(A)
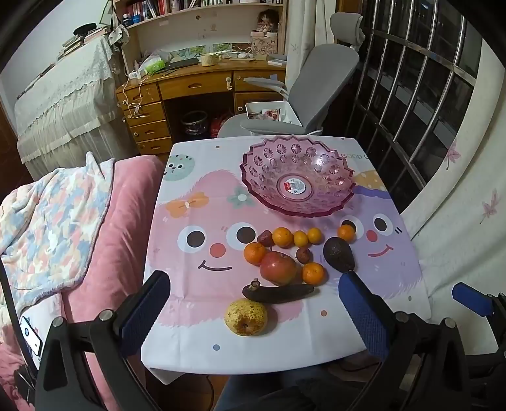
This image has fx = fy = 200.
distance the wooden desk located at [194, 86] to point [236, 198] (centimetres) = 102.9
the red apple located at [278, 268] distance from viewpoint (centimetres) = 33.5
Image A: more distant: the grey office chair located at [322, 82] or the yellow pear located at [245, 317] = grey office chair
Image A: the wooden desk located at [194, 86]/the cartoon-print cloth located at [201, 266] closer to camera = cartoon-print cloth
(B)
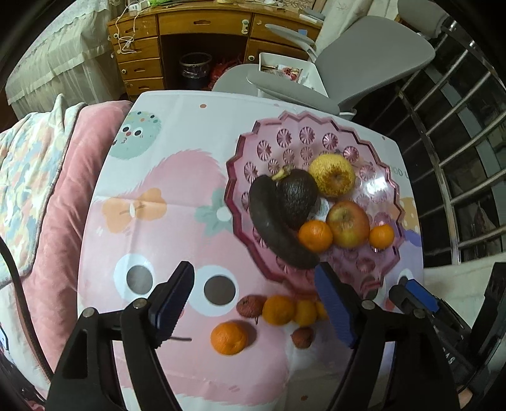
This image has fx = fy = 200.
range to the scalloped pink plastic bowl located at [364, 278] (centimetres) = 21.6
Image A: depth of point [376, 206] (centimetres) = 48.7
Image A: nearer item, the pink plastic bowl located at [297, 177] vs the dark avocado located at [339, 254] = dark avocado
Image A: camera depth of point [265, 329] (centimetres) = 32.0
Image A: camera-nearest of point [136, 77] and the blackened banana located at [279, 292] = blackened banana located at [279, 292]
